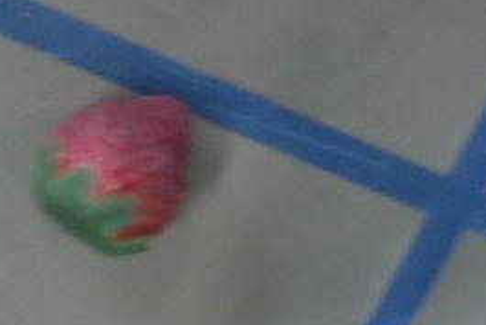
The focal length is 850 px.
Let me know the depth of the red strawberry at pixel (112, 173). Use mm. 161 millimetres
Let me know whether the red strawberry at pixel (112, 173) exceeds 14 millimetres in width. Return a boolean. true
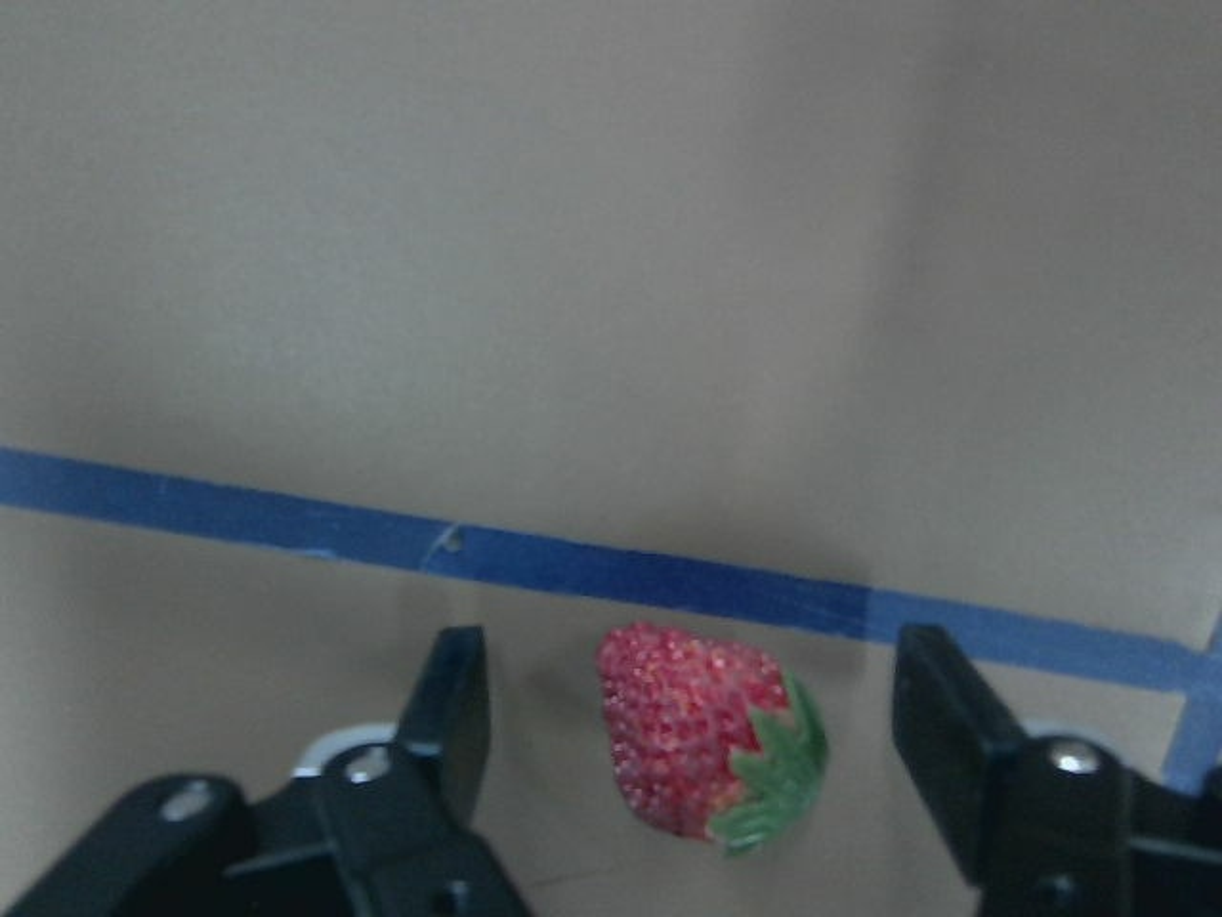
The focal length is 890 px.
Let me know the depth of the strawberry at pixel (718, 744). Use mm. 125 millimetres
Let me know whether the strawberry at pixel (718, 744) exceeds 70 millimetres in width. Return a boolean. false
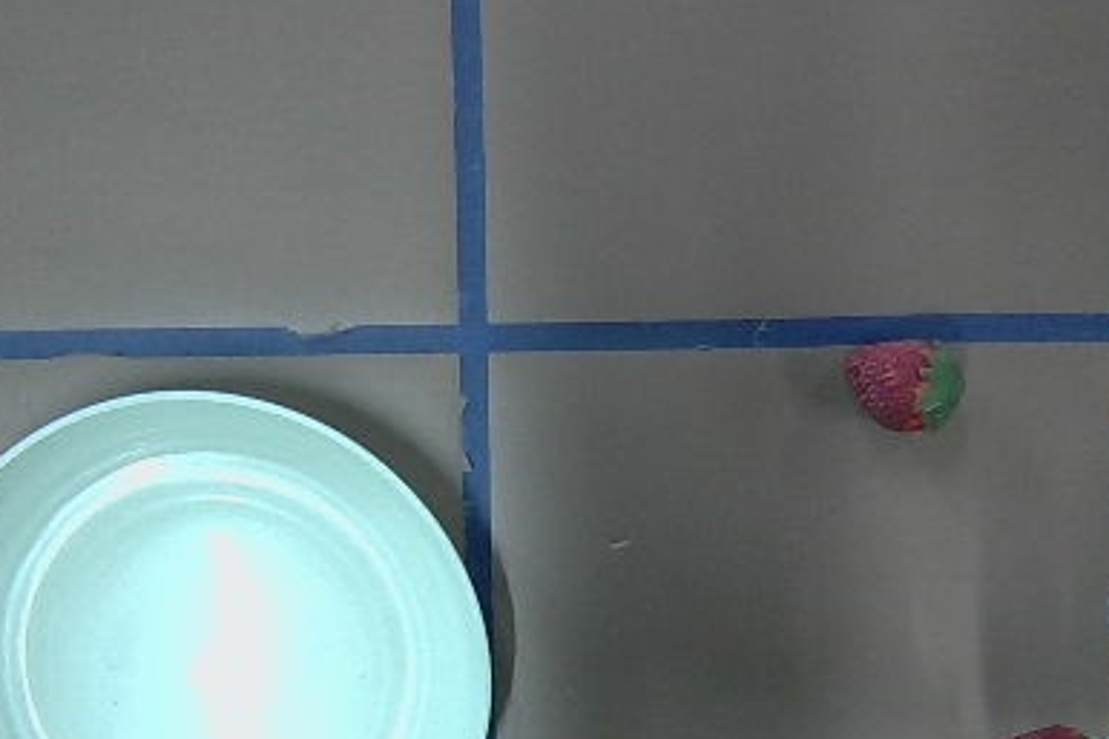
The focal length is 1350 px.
Let me know the depth of the red strawberry at pixel (909, 383). Use mm. 436 millimetres
